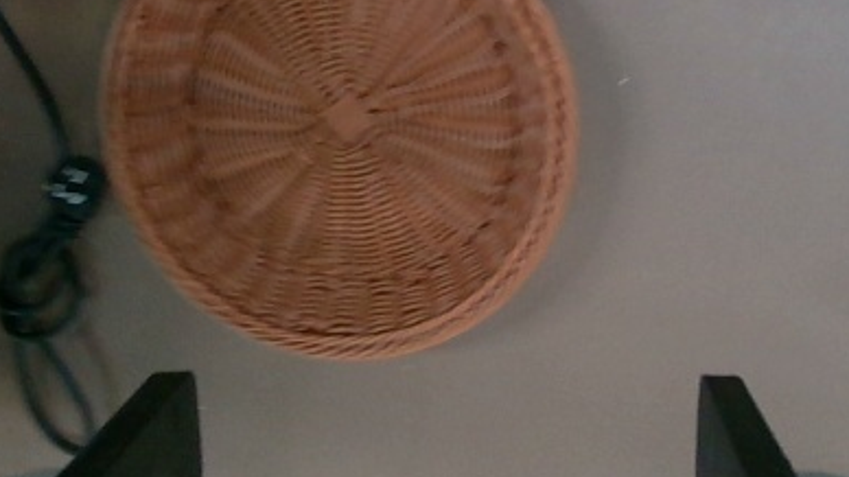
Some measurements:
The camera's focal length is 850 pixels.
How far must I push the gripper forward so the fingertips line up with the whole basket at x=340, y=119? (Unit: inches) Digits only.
15.1

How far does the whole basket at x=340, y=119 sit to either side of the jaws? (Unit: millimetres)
left: 100

